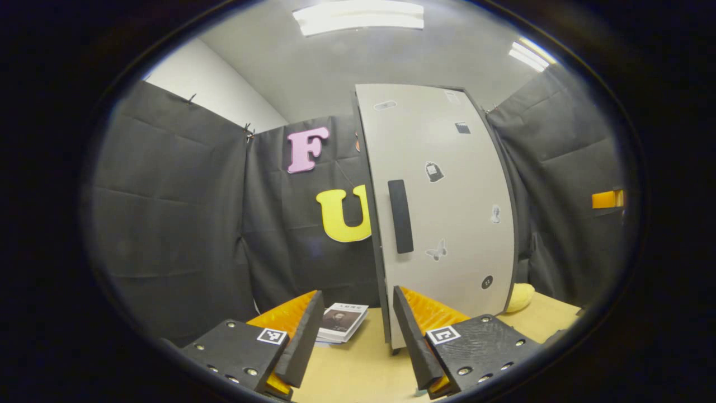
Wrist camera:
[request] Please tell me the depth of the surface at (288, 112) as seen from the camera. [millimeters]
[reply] 2301 mm.
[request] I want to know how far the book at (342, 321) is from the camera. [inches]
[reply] 21.3 in.
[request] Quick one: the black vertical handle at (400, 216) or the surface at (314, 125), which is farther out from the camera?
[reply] The surface at (314, 125).
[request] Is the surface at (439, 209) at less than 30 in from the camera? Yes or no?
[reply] Yes.
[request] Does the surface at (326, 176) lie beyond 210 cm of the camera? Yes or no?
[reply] No.
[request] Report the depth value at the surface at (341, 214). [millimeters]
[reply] 956 mm.
